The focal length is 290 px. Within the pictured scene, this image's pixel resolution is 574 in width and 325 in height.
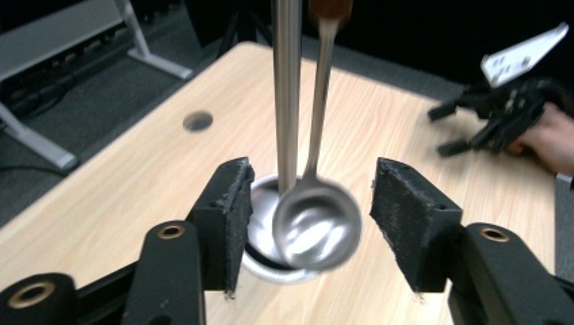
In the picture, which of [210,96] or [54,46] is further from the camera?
[54,46]

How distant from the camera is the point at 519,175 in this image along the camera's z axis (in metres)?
0.41

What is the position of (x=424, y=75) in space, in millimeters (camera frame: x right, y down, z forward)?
(702, -439, 1475)

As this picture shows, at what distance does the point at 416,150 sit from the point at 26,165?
1494 mm

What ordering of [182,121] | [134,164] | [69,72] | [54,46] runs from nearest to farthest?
[134,164]
[182,121]
[54,46]
[69,72]

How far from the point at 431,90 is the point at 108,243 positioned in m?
1.47

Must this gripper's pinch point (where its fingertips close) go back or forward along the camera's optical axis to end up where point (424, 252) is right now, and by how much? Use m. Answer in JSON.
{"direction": "back", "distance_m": 0.038}

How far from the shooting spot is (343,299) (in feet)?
1.02

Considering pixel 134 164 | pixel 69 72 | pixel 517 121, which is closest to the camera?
pixel 517 121

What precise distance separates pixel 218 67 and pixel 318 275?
1.402 ft

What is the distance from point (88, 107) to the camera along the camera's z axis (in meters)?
1.44

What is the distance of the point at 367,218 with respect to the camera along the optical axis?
0.37 metres

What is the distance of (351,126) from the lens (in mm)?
476

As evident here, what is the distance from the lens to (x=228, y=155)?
43.2 cm

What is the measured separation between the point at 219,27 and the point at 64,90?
882 millimetres

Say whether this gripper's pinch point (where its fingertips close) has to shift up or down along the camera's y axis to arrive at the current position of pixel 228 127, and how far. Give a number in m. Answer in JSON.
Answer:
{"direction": "up", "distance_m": 0.061}

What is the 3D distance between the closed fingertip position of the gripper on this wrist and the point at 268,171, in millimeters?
302

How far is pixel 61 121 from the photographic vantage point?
1382 mm

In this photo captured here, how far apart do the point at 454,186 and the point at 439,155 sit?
5.7 cm

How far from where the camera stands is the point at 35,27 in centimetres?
123.4

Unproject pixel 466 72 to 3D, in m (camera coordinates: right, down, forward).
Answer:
(0.769, -0.381, 1.237)

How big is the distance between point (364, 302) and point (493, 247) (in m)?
0.28

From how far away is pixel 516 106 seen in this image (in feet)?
1.17

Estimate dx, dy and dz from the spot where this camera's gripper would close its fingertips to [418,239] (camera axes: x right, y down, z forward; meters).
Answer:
(0.024, 0.013, -0.037)

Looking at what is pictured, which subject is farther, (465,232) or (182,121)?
(182,121)

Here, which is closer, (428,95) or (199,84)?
(199,84)

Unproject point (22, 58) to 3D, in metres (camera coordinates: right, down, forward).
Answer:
(-1.123, -0.440, 1.242)
